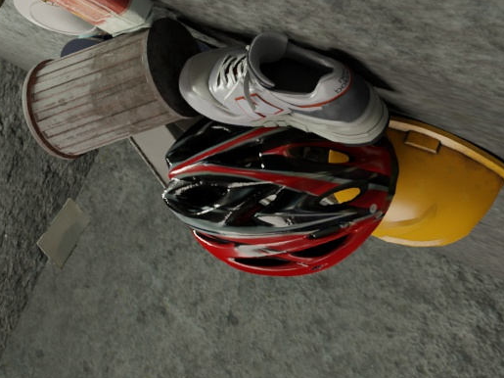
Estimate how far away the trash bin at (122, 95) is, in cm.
109.7
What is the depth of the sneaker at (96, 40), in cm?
121.7
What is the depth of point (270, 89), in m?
0.872
